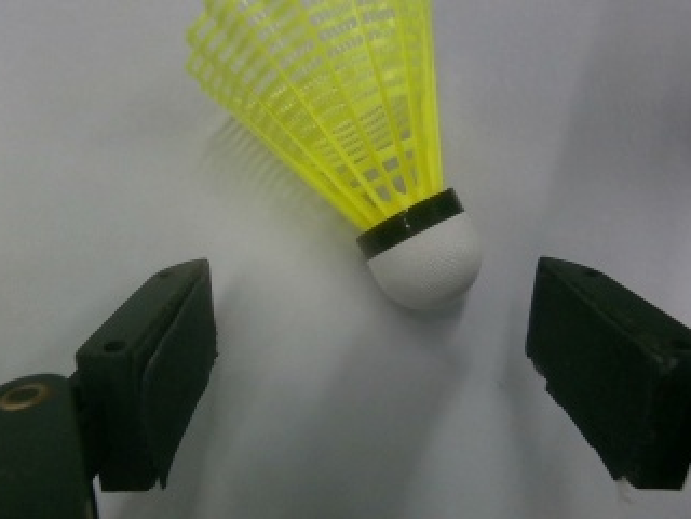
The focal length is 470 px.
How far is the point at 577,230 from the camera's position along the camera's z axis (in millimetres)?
150

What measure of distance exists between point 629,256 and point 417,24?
10.2 cm

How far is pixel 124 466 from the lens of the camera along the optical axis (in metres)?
0.064

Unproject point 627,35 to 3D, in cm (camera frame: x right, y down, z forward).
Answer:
(12.1, -9.7, 20.6)

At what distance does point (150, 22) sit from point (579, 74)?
161 mm

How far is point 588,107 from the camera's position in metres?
0.179

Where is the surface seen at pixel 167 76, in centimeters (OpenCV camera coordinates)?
(-5.6, -5.7, 14.4)

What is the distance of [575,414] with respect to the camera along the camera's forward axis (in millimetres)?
84

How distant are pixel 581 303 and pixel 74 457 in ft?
0.255

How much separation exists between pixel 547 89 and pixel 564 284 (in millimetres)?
121

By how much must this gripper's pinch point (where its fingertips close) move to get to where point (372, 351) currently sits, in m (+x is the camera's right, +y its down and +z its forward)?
(0.002, 0.015, 0.004)

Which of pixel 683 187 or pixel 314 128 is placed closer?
pixel 314 128

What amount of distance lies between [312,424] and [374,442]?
15 millimetres

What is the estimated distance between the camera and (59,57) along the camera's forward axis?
0.456 ft

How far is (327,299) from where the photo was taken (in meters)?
0.121

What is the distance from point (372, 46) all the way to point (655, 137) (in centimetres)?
13.7

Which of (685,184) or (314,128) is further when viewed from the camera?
(685,184)

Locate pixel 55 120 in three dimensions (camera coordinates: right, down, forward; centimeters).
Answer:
(-8.2, -3.9, 12.9)

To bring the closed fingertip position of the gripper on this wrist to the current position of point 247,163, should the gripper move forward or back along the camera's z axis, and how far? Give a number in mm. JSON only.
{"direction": "forward", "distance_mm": 22}

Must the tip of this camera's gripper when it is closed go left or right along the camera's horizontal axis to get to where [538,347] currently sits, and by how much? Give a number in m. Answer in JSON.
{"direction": "right", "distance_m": 0.033}

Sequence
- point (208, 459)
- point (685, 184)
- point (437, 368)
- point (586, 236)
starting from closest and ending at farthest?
point (208, 459), point (437, 368), point (586, 236), point (685, 184)

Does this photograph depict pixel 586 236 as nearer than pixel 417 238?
No

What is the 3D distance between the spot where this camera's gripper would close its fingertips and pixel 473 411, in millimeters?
40

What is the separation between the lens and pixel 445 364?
0.394 ft

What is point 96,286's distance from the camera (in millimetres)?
110

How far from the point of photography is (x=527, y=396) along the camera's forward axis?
0.121 metres

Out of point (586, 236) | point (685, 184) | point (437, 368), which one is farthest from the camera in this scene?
point (685, 184)
